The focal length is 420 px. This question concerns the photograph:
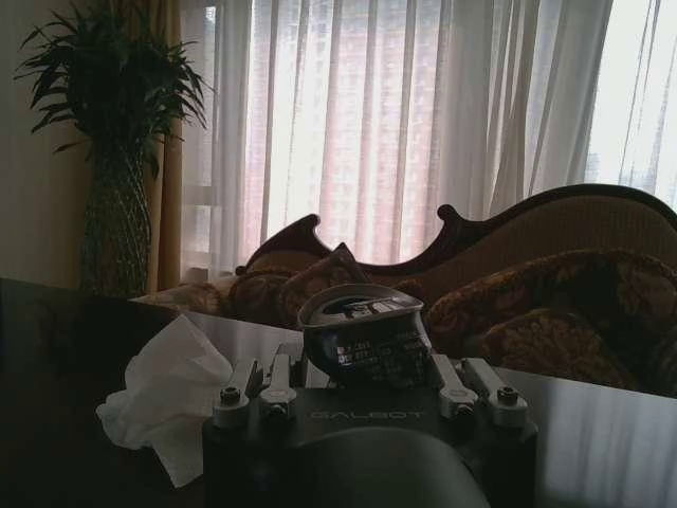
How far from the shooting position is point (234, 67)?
2452 mm

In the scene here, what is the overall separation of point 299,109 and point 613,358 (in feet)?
6.291

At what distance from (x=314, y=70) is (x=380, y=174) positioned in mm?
693

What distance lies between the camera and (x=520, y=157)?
1.972 m

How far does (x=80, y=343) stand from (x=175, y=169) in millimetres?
2384

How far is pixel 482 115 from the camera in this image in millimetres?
2024

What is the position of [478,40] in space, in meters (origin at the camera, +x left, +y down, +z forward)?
(-0.710, -1.054, 2.004)

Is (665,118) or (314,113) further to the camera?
(314,113)

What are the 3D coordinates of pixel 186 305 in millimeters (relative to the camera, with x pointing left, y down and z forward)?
(500, 168, 1407)

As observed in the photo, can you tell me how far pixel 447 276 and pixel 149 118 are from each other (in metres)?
1.481

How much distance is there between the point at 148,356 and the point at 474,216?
204.2cm

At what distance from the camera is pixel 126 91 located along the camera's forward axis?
1746 mm

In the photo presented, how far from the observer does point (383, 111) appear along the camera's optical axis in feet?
7.169

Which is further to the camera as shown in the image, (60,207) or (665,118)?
(60,207)

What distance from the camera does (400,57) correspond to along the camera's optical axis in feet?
6.996

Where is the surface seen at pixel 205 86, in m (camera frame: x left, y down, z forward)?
(0.738, -0.983, 2.378)

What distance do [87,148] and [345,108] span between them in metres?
1.646

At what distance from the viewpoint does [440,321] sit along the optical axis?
4.258 feet

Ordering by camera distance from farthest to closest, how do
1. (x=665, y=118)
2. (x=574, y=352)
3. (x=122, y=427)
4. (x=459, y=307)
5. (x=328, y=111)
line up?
(x=328, y=111) > (x=665, y=118) > (x=459, y=307) > (x=574, y=352) > (x=122, y=427)

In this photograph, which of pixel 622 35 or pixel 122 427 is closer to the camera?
pixel 122 427

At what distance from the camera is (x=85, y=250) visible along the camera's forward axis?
187.9cm

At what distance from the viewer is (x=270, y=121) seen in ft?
7.841

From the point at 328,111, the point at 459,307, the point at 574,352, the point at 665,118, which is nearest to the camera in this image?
the point at 574,352
